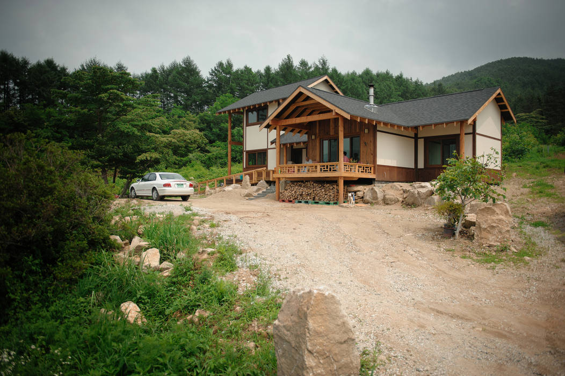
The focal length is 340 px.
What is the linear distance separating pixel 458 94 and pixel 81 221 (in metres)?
22.4

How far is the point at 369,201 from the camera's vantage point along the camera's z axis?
16797 millimetres

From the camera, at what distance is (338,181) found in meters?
18.4

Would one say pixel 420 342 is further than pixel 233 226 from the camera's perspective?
No

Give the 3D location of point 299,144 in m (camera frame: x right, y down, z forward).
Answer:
(1.24, -3.07, 24.44)

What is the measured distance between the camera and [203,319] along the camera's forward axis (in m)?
5.27

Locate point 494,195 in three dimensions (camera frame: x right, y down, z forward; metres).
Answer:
(9.47, 0.35, 15.32)

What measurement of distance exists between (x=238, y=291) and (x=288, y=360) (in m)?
2.60

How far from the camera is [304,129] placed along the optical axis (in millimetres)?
21328

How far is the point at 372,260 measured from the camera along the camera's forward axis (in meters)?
7.93

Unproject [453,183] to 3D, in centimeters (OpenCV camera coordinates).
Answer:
(476, -11, 957)

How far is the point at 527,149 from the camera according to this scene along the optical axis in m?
25.6

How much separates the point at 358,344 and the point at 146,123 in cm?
1891

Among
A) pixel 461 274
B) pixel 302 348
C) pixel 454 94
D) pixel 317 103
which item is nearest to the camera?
pixel 302 348

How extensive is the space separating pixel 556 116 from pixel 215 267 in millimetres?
48828

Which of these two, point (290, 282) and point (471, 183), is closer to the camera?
point (290, 282)

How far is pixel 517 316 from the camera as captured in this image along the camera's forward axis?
528 centimetres

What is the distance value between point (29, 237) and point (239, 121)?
141 feet

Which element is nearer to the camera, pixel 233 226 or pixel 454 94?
pixel 233 226

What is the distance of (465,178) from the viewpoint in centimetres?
944

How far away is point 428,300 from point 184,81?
5791 centimetres

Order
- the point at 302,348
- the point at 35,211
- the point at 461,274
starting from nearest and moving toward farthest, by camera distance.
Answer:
the point at 302,348 → the point at 35,211 → the point at 461,274

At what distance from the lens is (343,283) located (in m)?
6.48
